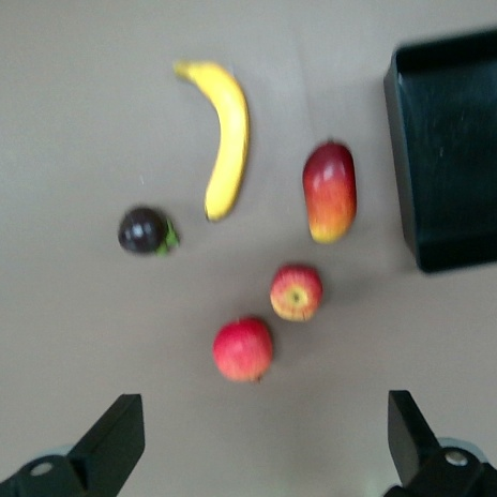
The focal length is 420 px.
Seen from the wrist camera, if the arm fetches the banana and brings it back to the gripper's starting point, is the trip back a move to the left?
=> No.
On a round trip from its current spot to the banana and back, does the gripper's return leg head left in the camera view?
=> No.
